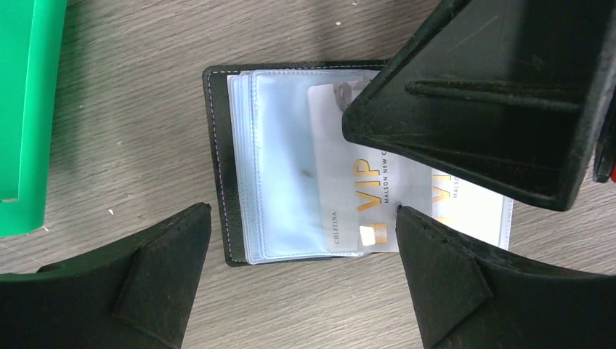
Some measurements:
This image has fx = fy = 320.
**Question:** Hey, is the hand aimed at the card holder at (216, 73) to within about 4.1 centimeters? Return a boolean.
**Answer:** false

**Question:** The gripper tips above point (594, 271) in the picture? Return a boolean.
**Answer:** True.

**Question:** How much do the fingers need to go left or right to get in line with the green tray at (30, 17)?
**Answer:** Taken left-right from the claw, the green tray is located 10 centimeters left.

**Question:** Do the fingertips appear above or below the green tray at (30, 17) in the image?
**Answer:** The fingertips appear below the green tray at (30, 17) in the image.

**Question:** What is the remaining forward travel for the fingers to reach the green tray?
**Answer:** Moving straight along its axis, the tool tip reaches the level of the green tray after 3 centimeters.

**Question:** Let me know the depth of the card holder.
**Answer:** The camera is separated from the card holder by 15 centimeters.

